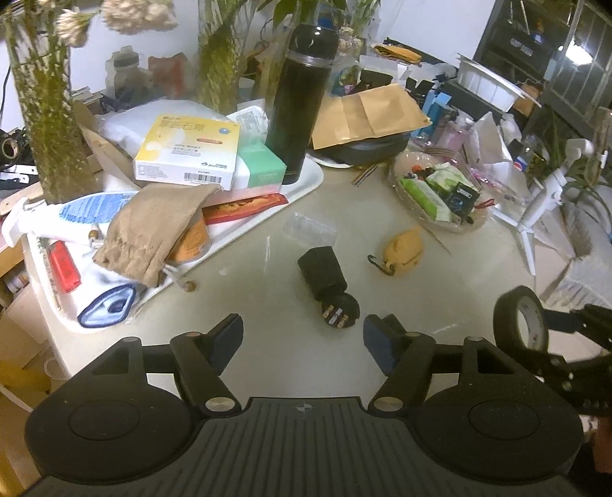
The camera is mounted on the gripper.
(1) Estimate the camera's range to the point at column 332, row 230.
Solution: 38.6cm
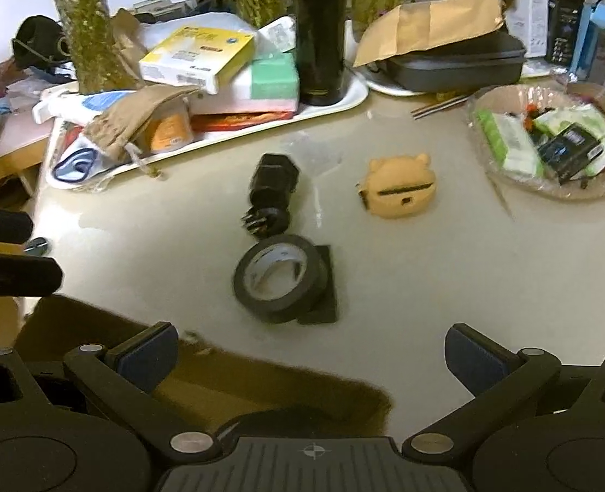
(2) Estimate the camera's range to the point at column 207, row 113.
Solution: 47.7cm
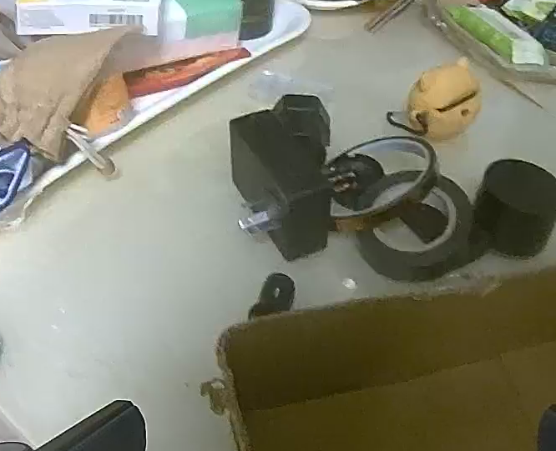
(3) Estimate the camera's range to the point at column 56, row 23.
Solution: 42.6cm
